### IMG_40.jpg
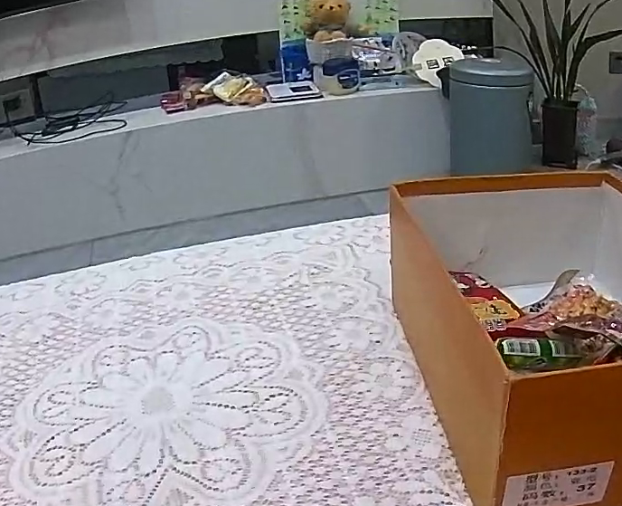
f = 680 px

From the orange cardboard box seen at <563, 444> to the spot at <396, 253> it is 25 centimetres.
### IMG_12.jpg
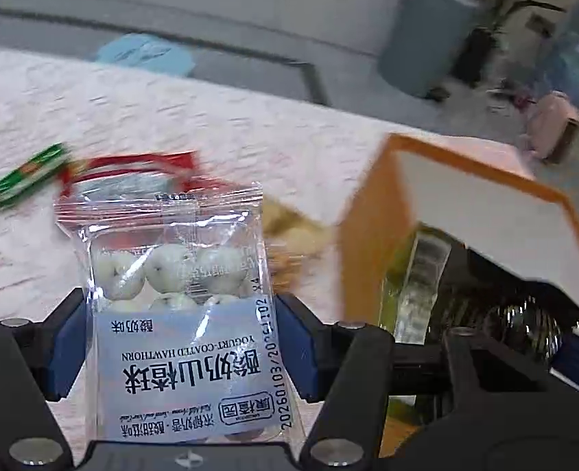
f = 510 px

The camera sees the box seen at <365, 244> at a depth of 41 centimetres.
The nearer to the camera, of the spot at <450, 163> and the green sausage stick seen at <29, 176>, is the green sausage stick seen at <29, 176>.
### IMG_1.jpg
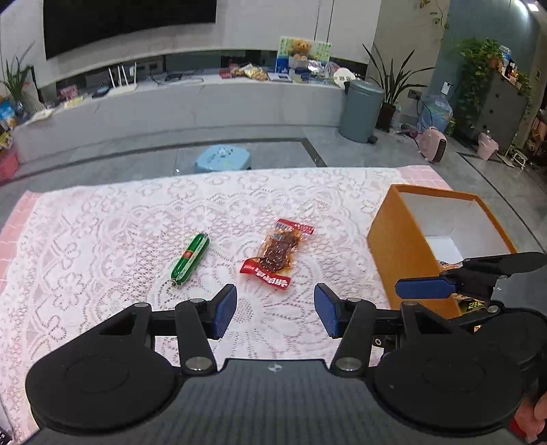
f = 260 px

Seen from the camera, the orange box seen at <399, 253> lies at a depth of 29 centimetres.
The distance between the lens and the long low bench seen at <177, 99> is 132 centimetres.
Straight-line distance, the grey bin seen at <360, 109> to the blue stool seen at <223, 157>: 97 centimetres.
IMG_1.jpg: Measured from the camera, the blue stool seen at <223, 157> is 99 centimetres away.
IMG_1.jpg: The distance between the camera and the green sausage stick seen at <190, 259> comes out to 31 centimetres.
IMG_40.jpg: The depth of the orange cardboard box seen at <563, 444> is 31 centimetres.
